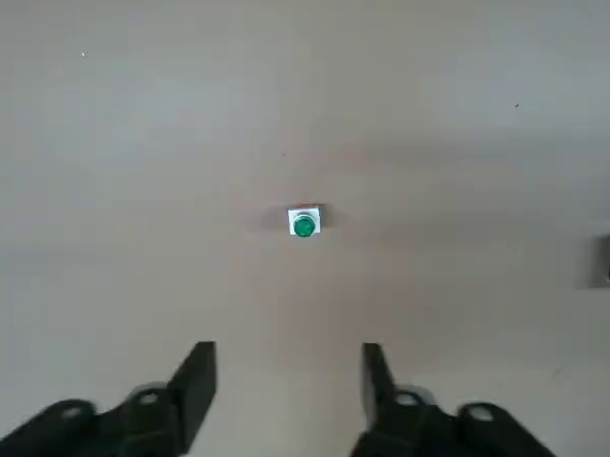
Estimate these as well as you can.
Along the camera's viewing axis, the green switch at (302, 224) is 46.2 centimeters out.
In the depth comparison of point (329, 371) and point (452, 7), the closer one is point (452, 7).
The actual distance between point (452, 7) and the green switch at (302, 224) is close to 30.9 centimeters.
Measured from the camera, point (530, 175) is 50.9 centimeters away.
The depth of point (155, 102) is 48.6 centimeters.
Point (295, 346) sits 56.7 centimeters from the camera.
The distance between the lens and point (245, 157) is 50.3 centimeters.
